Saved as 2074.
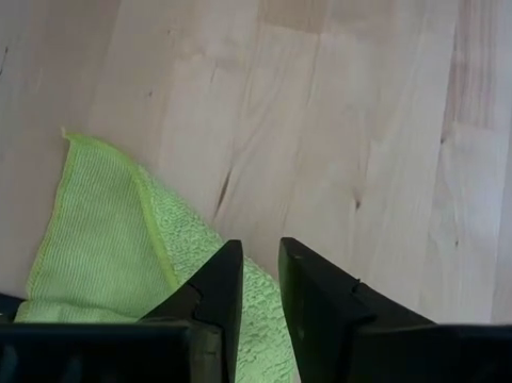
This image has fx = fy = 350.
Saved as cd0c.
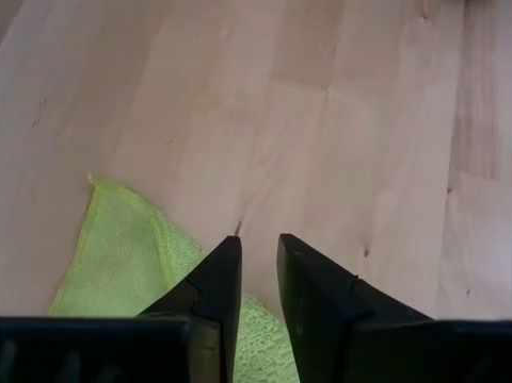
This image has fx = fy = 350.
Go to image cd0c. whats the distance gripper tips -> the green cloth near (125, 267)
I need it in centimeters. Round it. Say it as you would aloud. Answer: Fourteen centimetres.
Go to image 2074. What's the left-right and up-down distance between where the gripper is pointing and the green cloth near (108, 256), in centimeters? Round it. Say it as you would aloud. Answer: Left eight centimetres, down five centimetres.
